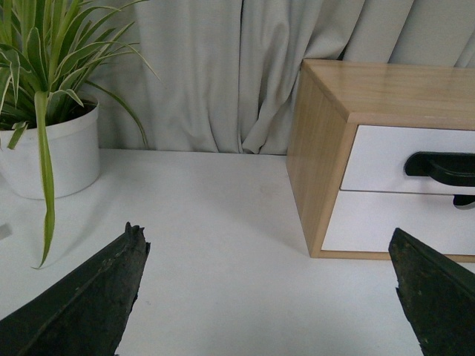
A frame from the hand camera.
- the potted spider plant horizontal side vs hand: left
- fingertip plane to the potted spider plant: 14.3 in
